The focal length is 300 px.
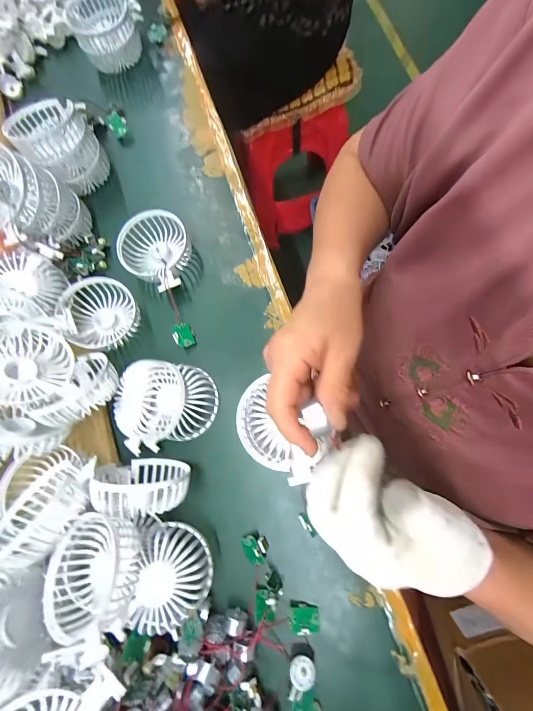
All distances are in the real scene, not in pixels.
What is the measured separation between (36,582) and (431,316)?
0.410 meters

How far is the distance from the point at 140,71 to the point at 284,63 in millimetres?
374

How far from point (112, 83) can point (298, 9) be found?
1.365ft

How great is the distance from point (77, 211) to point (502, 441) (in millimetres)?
547

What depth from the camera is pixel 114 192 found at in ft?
1.583

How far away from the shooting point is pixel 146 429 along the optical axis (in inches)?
13.36

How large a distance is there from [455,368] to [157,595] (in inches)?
12.54

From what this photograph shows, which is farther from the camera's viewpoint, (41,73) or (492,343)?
(41,73)

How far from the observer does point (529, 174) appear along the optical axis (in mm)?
148

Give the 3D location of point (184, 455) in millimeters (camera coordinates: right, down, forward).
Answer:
(-98, 126, 367)

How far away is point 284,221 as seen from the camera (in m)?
1.154

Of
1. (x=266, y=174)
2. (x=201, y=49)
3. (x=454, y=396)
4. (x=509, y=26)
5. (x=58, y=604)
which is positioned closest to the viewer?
(x=509, y=26)

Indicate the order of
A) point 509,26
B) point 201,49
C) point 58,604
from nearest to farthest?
point 509,26, point 58,604, point 201,49

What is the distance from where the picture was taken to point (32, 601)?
0.262m

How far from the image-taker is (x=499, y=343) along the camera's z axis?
0.560 ft

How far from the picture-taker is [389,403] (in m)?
0.281

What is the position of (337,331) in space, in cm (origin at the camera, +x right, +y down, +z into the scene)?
(4.6, -1.4, 18.6)

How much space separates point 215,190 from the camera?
445 millimetres

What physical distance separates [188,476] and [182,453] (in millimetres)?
70

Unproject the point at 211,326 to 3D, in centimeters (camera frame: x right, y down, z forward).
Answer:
(-7.1, -3.6, 41.6)

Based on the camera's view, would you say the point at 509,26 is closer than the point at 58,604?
Yes

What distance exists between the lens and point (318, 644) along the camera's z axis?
27.0cm

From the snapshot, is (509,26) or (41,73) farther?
(41,73)
